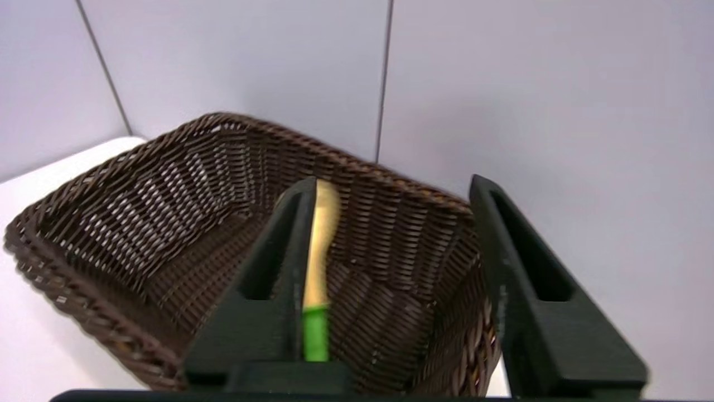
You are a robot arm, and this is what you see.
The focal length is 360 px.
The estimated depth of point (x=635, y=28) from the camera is 18 cm.
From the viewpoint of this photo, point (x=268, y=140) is 37 cm away.
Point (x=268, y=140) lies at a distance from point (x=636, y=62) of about 30 cm.
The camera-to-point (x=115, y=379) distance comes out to 26 cm.
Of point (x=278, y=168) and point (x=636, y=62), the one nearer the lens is point (x=636, y=62).
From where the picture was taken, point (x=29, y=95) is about 44 cm away.
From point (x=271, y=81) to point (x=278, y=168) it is 9 cm.
